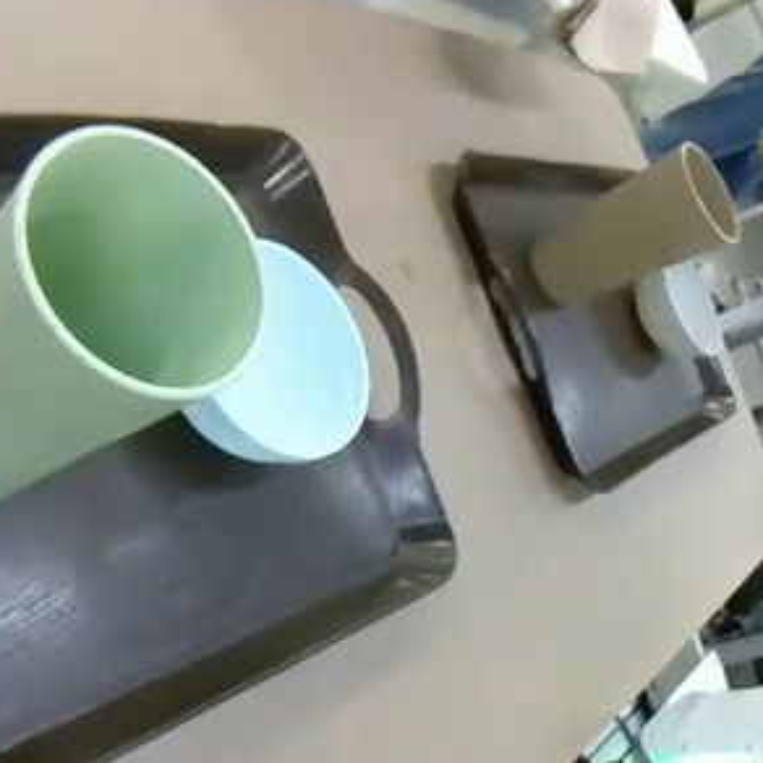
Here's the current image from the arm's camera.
**Question:** Give me the direct distance from the green cup @ (103, 304) to the brown cup @ (672, 212).
**Answer:** 18.9in

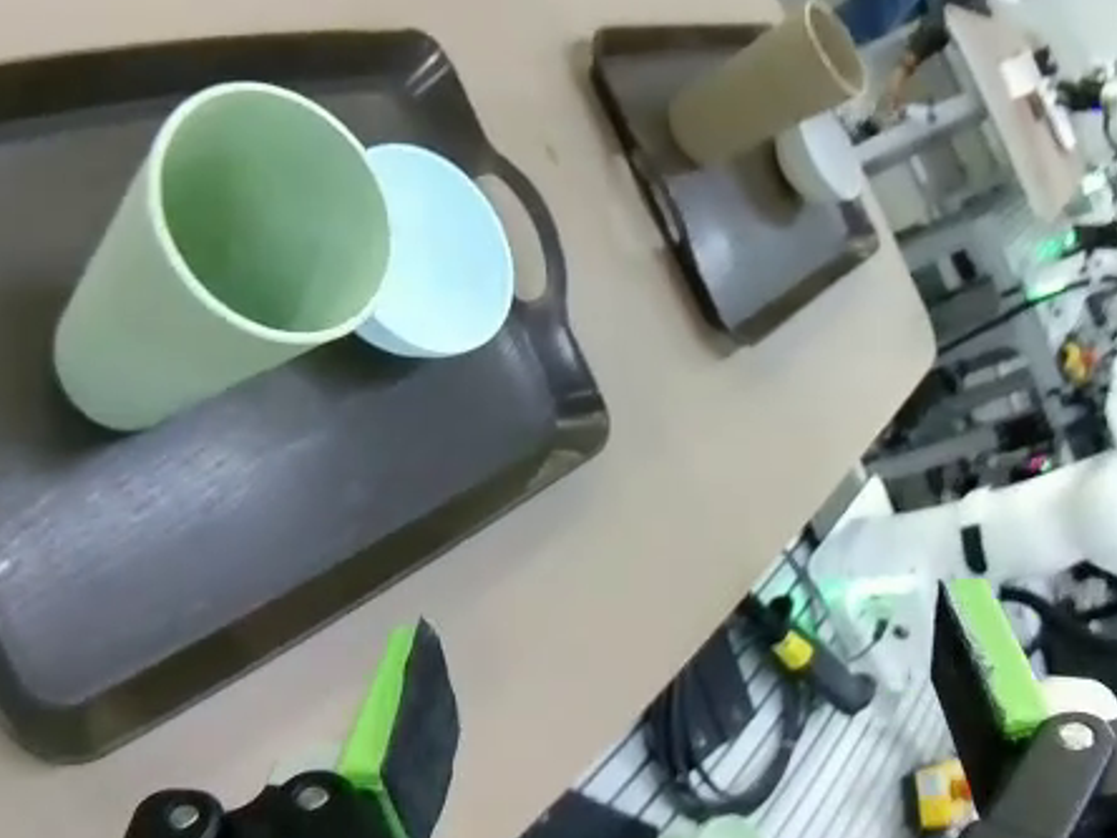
**Question:** Give me the direct distance from the light blue bowl @ (441, 303) to the green cup @ (240, 257).
**Answer:** 4.9in

